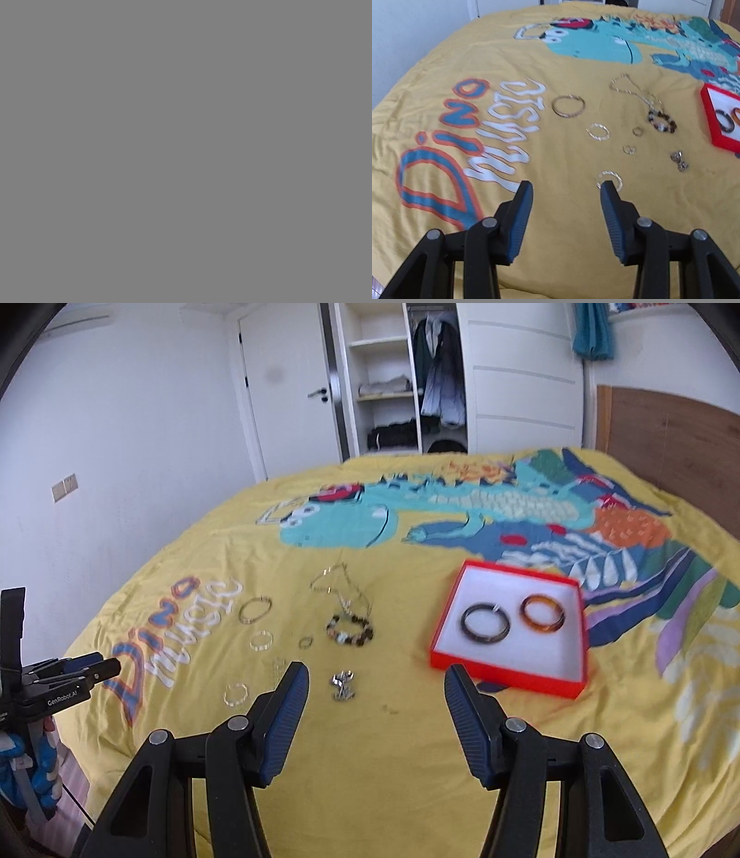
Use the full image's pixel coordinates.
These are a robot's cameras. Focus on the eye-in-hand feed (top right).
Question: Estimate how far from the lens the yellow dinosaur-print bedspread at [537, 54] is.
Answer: Along the camera's viewing axis, the yellow dinosaur-print bedspread at [537, 54] is 54.3 cm out.

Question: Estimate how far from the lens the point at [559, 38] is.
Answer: Along the camera's viewing axis, the point at [559, 38] is 62.3 cm out.

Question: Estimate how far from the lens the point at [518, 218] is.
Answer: Along the camera's viewing axis, the point at [518, 218] is 8.7 cm out.

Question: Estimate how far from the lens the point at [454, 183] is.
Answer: Along the camera's viewing axis, the point at [454, 183] is 27.9 cm out.

